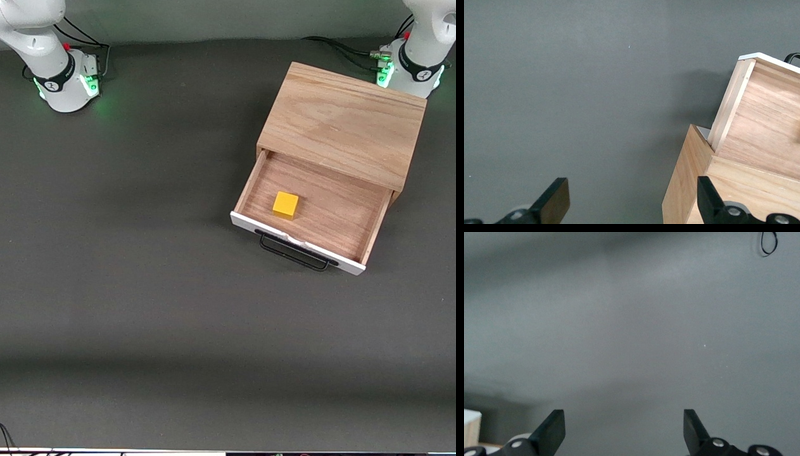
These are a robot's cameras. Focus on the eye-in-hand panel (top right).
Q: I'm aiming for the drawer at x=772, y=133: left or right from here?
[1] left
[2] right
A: 2
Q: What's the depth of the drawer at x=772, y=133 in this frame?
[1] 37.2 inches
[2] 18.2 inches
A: 2
